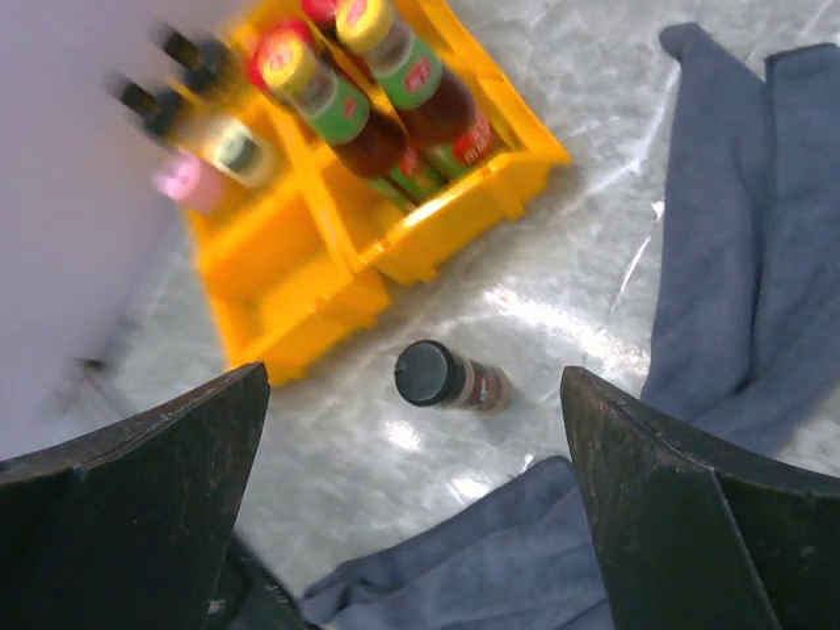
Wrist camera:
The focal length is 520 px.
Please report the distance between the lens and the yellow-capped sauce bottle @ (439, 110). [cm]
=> 34.3
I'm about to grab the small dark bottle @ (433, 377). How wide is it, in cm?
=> 3.4
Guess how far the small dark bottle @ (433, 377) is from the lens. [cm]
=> 30.6
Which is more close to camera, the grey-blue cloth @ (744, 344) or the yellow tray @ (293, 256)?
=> grey-blue cloth
